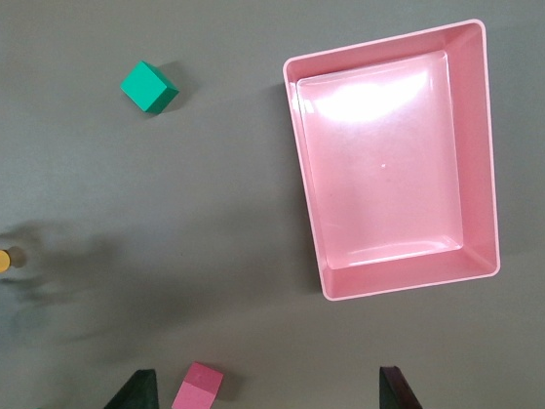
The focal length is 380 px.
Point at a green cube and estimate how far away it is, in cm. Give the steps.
Location: (145, 85)
Endpoints: (134, 102), (163, 74)
Apparent span = sqrt((163 - 134)**2 + (102 - 74)**2) = 40 px
True span ~ 5.6 cm
Distance from the camera = focal length * true span / apparent span = 380 * 5.6 / 40 = 53.2 cm
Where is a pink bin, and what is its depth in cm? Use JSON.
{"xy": [392, 112], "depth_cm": 55.5}
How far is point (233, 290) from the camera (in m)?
0.642
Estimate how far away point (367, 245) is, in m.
0.611
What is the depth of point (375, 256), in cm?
61.4
